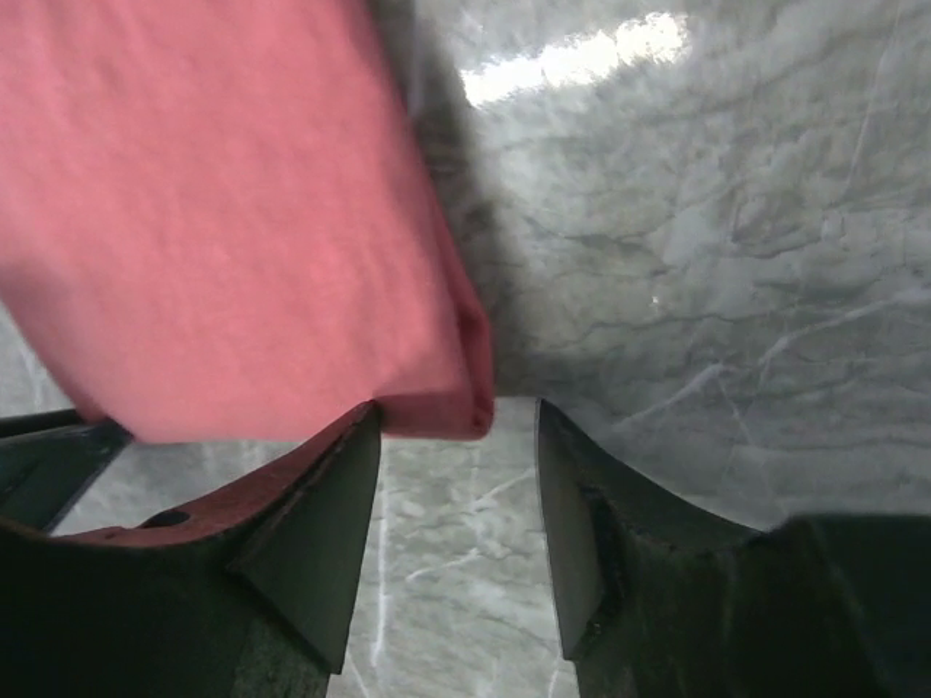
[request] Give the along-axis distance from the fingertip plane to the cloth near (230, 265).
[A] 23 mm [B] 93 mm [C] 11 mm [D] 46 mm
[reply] D
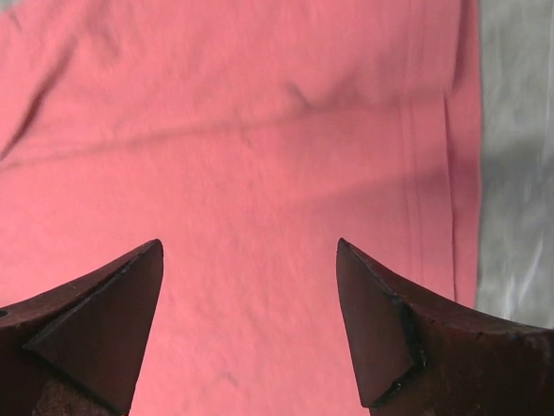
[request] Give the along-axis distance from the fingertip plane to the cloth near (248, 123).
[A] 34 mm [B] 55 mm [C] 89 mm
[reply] C
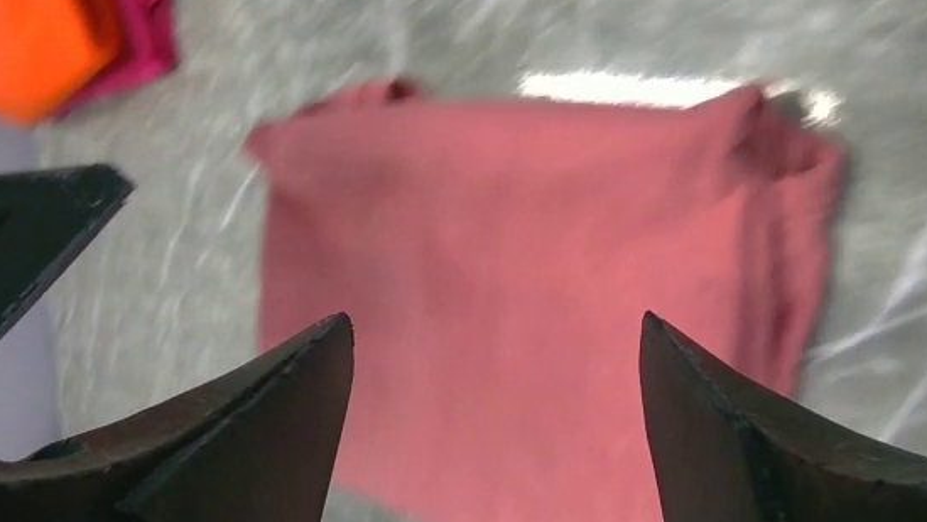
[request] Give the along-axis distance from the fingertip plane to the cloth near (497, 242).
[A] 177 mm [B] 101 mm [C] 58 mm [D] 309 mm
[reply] B
